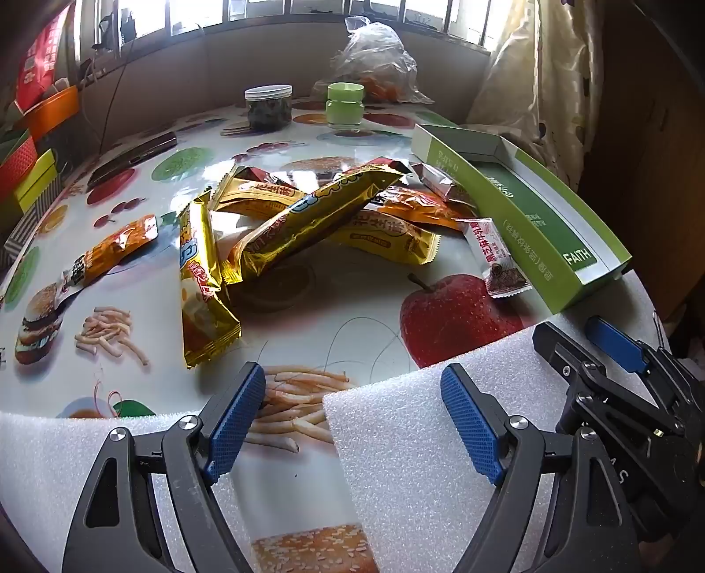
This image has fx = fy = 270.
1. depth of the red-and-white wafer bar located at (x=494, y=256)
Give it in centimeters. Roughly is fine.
roughly 16 centimeters
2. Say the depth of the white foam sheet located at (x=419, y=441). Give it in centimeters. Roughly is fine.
roughly 10 centimeters
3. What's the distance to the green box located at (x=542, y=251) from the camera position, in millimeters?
roughly 153 millimeters
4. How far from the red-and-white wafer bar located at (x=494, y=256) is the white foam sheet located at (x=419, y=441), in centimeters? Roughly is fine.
roughly 12 centimeters
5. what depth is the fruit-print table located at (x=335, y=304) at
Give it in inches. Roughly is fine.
roughly 6 inches
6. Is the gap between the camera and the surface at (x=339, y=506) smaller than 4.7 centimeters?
no
